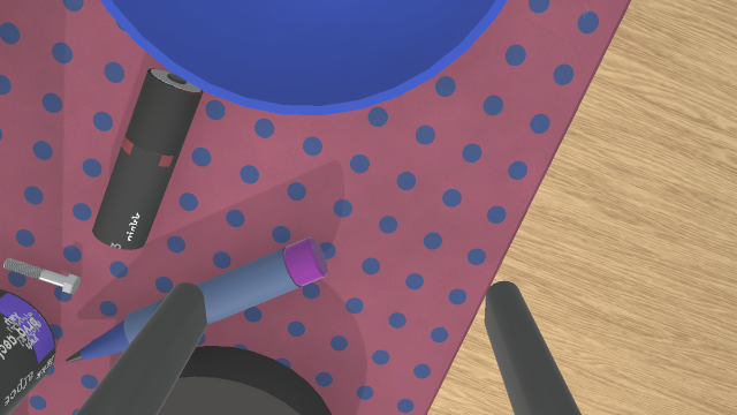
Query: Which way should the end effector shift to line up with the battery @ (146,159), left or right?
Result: Left
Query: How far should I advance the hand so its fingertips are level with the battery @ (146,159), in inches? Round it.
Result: Approx. 3 inches
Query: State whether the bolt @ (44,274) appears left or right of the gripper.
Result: Left
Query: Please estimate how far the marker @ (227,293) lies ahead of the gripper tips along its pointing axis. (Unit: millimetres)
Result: Approx. 83 millimetres
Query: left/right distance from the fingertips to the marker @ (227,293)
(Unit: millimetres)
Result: Left: 54 millimetres
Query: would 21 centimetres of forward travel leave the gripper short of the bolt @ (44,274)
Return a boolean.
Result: False
